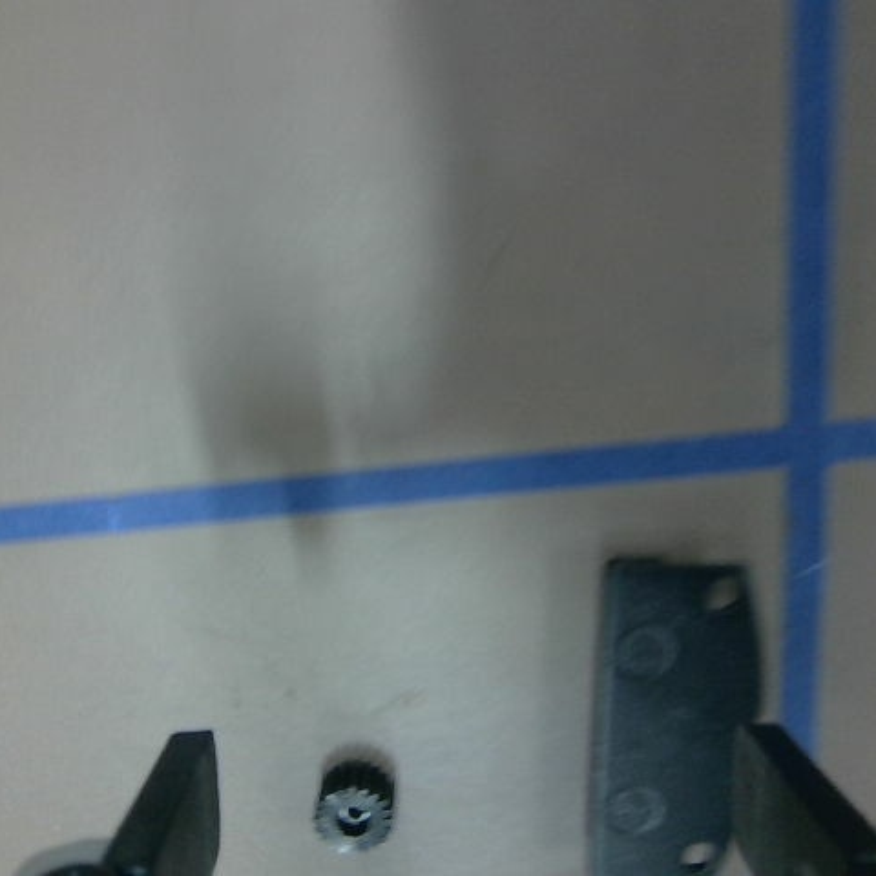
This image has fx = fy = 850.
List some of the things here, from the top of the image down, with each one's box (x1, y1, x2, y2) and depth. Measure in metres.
- black rectangular plate: [591, 558, 759, 876], 0.208 m
- small black gear: [314, 759, 394, 852], 0.225 m

